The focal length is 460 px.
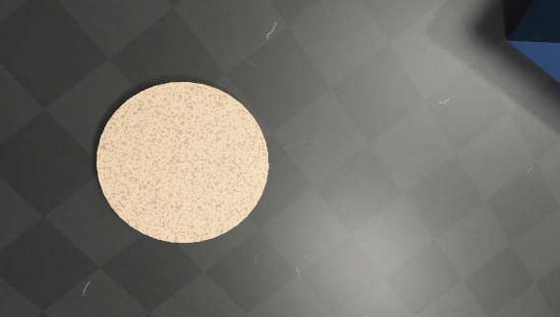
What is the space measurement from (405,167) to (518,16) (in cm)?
10.9

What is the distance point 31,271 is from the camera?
0.258 metres

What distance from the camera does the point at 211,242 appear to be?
0.273m

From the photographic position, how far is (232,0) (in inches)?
9.42

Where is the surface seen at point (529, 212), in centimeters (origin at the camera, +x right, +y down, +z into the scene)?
(16.8, 3.6, 30.7)

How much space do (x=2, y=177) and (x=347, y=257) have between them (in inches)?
7.86

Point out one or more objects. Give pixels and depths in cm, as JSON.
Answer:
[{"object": "coaster", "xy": [182, 162], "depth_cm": 25.3}]

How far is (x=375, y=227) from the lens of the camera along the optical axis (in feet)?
0.950

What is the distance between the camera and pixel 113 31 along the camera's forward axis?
0.233m

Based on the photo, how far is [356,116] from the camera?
0.268 meters

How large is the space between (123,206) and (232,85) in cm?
8.8

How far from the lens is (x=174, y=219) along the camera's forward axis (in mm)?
261

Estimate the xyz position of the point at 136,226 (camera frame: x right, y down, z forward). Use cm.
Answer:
(-8.0, 3.8, 25.8)

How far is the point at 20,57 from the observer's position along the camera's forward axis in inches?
9.02
